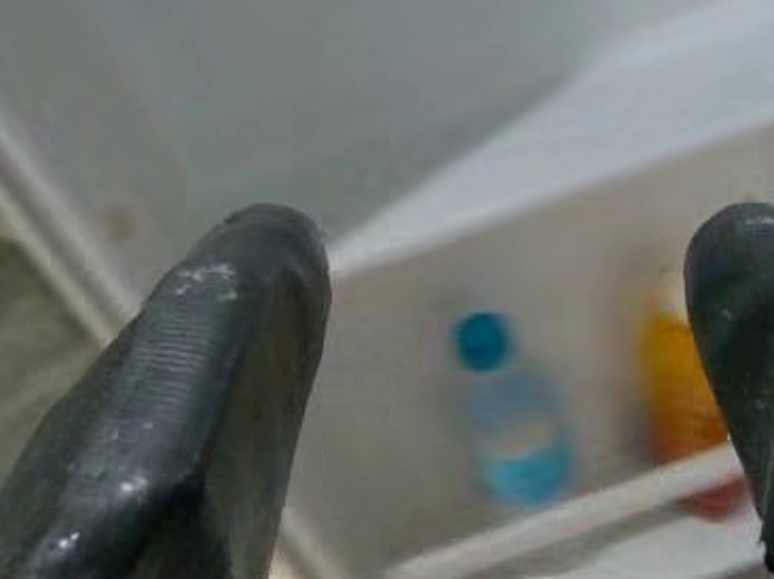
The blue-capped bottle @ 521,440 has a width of 2 inches.
